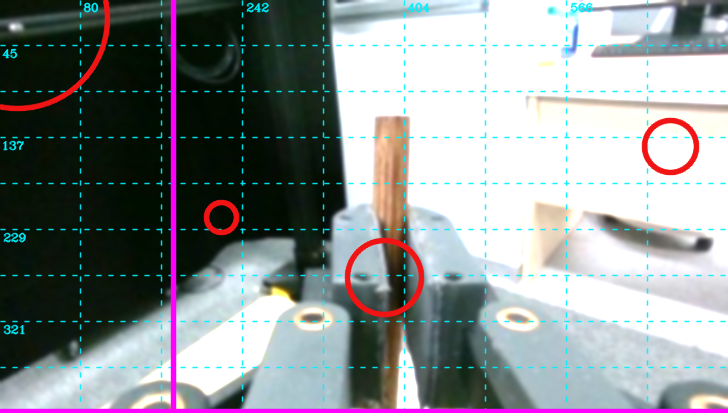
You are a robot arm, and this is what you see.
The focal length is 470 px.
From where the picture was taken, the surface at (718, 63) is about 1.22 metres away.
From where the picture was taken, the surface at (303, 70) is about 1.61 metres away.
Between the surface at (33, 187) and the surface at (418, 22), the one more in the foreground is the surface at (33, 187).
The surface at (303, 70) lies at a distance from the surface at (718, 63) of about 1.18 metres.
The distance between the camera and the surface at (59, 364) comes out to 1.49 metres.
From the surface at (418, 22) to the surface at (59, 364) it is 1.63 metres.
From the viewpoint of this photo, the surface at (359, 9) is 1.68 metres away.
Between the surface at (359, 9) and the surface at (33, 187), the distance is 1.19 metres.
